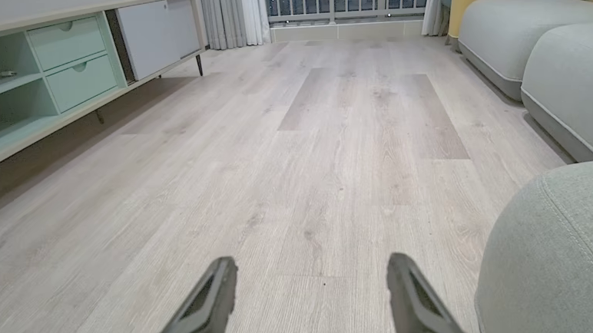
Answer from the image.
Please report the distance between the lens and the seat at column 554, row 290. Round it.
35 cm
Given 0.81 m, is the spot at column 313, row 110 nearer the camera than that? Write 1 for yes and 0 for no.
0
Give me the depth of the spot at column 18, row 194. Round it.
139 cm
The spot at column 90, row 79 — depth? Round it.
168 cm
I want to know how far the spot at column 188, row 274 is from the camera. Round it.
89 cm
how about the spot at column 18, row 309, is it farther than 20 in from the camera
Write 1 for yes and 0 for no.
1
